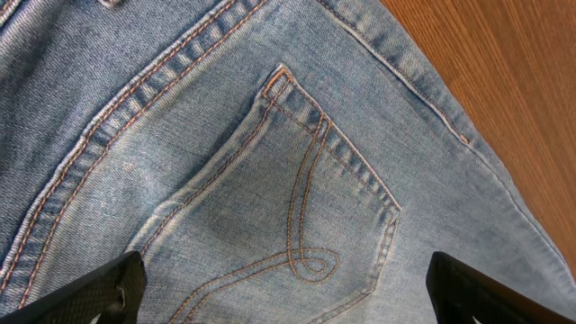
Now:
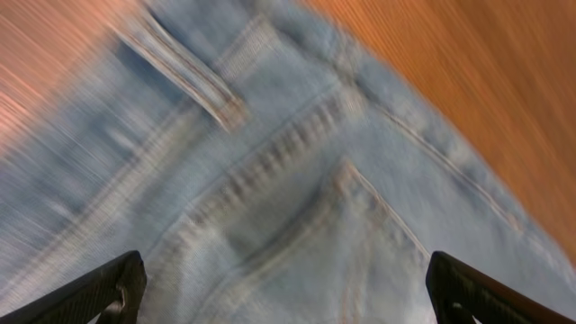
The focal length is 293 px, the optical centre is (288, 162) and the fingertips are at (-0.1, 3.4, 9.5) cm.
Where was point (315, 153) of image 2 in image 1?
[243, 58]
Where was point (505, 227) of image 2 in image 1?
[456, 148]
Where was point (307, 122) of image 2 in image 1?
[229, 16]
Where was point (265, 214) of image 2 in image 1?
[188, 135]
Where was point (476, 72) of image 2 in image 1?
out of view
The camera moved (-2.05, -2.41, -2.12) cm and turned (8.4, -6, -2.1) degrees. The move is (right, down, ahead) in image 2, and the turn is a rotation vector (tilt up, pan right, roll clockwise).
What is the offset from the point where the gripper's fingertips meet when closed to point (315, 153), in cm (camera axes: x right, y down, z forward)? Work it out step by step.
Same point in image 1: (243, 58)
Lens distortion: small
Corrected for the turn = (243, 58) rotated by (-8.4, 6, 2.1) degrees = (278, 104)
Disparity in y = 104 − 153 = -49 px
Pixels from centre = 104 − 162 = -58 px
Depth = (focal length × move down − pixels from centre × move ahead) / disparity = (293 × (-2.41) − (-58) × (-2.12)) / (-49) = (-706.13 − 122.96) / (-49) = -829.09 / (-49) = 16.9 cm
Right of the camera = (x − centre x) × depth / focal length = (315 − 288) × 16.9 / 293 = 1.6 cm
Down from the camera = (y − centre y) × depth / focal length = (153 − 162) × 16.9 / 293 = -0.5 cm
Offset = (right, down, depth) − fingertips = (1.6, -0.5, 16.9) − (-0.1, 3.4, 9.5) = (1.7, -3.9, 7.4) cm
If I closed now, would that point be between the fingertips? no
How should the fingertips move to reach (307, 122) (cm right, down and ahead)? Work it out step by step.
Same point in image 1: (229, 16)
Lens distortion: small
Corrected for the turn = (229, 16) rotated by (-8.4, 6, 2.1) degrees = (267, 67)
Disparity in y = 67 − 122 = -55 px
Pixels from centre = 67 − 162 = -95 px
Depth = (focal length × move down − pixels from centre × move ahead) / disparity = (293 × (-2.41) − (-95) × (-2.12)) / (-55) = (-706.13 − 201.4) / (-55) = -907.53 / (-55) = 16.5 cm
Right of the camera = (x − centre x) × depth / focal length = (307 − 288) × 16.5 / 293 = 1.1 cm
Down from the camera = (y − centre y) × depth / focal length = (122 − 162) × 16.5 / 293 = -2.3 cm
Offset = (right, down, depth) − fingertips = (1.1, -2.3, 16.5) − (-0.1, 3.4, 9.5) = (1.2, -5.7, 7.0) cm
If I closed now, would that point be between the fingertips? no
